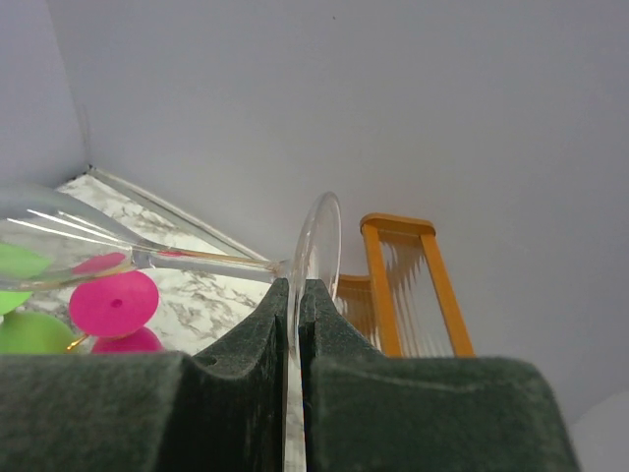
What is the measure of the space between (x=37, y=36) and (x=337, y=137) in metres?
0.62

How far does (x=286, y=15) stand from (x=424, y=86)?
21.8 cm

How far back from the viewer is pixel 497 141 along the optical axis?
501 millimetres

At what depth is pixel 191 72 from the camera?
26.31 inches

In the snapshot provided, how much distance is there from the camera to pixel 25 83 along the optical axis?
74.4cm

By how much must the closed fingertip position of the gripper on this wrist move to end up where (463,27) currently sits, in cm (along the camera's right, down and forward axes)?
(18.0, -26.6, 30.1)

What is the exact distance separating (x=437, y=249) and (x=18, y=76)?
0.83m

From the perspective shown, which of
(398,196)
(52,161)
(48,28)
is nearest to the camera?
(398,196)

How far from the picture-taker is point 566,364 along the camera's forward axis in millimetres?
642

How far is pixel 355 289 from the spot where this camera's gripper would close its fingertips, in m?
0.49

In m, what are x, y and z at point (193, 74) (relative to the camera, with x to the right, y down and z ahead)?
(-0.214, -0.284, 0.667)

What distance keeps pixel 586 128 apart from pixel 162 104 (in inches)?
27.22

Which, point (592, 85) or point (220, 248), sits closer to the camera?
point (592, 85)

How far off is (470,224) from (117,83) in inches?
28.18

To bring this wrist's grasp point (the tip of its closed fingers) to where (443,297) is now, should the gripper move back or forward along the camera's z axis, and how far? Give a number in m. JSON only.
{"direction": "forward", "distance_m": 0.319}

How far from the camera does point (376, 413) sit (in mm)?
31

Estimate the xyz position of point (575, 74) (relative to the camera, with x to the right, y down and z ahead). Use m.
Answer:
(0.289, -0.183, 0.427)

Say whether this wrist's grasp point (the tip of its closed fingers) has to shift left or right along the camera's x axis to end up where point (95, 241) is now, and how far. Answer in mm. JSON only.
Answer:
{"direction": "left", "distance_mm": 97}

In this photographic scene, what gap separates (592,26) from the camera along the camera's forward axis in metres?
0.40

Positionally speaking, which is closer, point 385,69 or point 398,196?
point 385,69

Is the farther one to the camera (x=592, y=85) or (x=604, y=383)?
(x=604, y=383)

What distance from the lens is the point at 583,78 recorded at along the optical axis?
0.42m

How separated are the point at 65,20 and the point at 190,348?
0.66m

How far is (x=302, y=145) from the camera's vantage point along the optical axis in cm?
64.6

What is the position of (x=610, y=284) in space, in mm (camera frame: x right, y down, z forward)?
(412, 66, 535)

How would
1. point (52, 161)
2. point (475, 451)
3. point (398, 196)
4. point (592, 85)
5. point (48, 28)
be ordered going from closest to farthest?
point (475, 451)
point (592, 85)
point (398, 196)
point (48, 28)
point (52, 161)

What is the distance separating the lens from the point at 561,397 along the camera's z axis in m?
0.69
